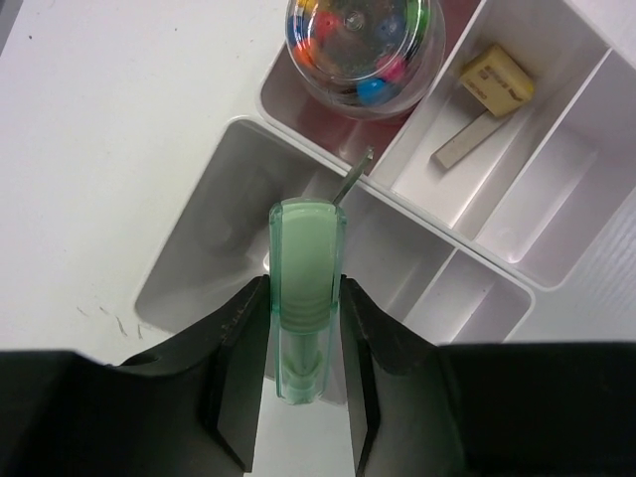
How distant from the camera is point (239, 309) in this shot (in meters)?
0.109

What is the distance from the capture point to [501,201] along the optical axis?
0.187m

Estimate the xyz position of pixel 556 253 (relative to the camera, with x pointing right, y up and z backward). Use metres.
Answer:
(0.123, -0.008, -0.203)

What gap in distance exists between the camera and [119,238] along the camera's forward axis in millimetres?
312

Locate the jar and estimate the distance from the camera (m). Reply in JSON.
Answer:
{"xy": [364, 61], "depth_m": 0.111}

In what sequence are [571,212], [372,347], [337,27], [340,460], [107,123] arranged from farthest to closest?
[107,123], [340,460], [571,212], [337,27], [372,347]

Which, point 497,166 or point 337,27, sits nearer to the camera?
point 337,27

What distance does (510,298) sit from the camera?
211mm

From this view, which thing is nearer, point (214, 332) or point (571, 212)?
point (214, 332)

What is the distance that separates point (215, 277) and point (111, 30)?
0.229 metres

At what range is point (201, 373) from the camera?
0.069 m

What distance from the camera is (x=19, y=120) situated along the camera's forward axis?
326 mm

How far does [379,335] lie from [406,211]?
0.080 meters

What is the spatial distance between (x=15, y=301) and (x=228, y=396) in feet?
1.175

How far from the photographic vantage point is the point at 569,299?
23.9cm

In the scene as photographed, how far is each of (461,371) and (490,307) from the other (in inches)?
8.54

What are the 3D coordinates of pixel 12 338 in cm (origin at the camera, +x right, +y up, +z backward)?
(-27.8, -8.9, -34.6)

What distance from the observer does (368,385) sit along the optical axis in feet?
0.248
